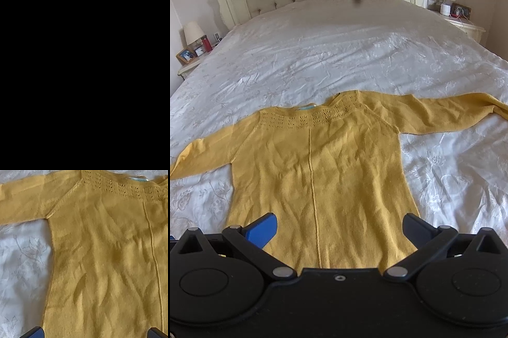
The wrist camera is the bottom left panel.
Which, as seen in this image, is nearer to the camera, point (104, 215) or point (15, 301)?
point (15, 301)

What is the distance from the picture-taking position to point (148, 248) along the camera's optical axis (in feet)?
1.198

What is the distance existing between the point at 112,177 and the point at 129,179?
43mm

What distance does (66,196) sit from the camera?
1.409 ft

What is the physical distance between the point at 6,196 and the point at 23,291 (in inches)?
9.57

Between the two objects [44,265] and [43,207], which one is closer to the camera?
[44,265]

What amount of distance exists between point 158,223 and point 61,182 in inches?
9.80

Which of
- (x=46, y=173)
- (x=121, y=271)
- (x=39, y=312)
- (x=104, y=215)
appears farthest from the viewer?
(x=46, y=173)

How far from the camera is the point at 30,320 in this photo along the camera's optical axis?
304mm

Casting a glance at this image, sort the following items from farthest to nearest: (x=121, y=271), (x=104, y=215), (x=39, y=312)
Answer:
(x=104, y=215), (x=121, y=271), (x=39, y=312)

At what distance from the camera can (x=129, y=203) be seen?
425 millimetres

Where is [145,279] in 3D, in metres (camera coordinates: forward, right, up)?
(0.334, 0.111, -0.044)

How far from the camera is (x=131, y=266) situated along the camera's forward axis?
34.6 centimetres

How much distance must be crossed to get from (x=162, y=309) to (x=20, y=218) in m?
0.341

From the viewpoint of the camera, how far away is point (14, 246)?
0.371 metres

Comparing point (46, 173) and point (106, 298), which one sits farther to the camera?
point (46, 173)

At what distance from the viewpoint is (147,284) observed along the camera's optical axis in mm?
330

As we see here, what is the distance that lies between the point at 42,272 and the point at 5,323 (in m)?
0.115

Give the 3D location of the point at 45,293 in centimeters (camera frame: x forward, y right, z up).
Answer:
(32.5, -6.7, -6.7)

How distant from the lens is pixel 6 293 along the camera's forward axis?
325 millimetres

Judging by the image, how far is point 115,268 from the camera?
34.7 centimetres

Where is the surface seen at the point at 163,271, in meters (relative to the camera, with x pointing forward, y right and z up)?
(0.342, 0.149, -0.029)

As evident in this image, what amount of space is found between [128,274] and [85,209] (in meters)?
0.171
